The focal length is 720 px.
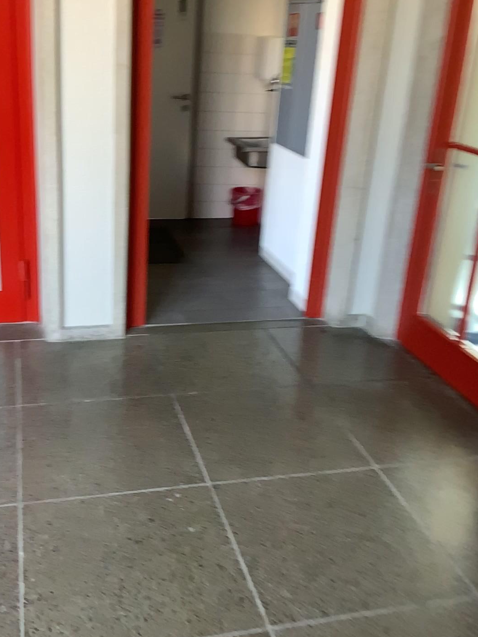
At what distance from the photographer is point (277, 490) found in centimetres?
267

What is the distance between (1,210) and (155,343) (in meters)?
1.05

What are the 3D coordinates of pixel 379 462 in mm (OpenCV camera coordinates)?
(552, 565, 2895)

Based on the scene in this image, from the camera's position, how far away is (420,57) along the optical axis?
11.6 ft

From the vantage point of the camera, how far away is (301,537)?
2.43 metres

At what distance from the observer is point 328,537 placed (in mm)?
2449

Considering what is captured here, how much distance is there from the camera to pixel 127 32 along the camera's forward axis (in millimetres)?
3278

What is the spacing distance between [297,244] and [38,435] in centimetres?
221

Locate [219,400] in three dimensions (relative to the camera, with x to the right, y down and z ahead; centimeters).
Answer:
(-9, 37, 326)

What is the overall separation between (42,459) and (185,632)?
974mm

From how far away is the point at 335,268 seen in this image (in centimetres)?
413

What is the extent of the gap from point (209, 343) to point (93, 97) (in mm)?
1361

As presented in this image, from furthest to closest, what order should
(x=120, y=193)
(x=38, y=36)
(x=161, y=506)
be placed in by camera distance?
(x=120, y=193) → (x=38, y=36) → (x=161, y=506)

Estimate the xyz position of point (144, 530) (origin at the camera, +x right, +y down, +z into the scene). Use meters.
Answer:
(-0.31, 0.70, 2.40)

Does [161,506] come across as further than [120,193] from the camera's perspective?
No

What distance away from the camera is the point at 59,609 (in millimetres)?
2053

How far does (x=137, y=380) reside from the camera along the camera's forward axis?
3.37 m

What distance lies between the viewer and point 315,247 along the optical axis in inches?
162

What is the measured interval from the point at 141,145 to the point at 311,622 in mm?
2353

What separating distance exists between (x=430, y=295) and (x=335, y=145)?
37.3 inches

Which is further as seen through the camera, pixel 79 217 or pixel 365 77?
pixel 365 77

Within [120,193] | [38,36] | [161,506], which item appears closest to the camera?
[161,506]

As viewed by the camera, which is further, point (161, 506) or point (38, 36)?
point (38, 36)
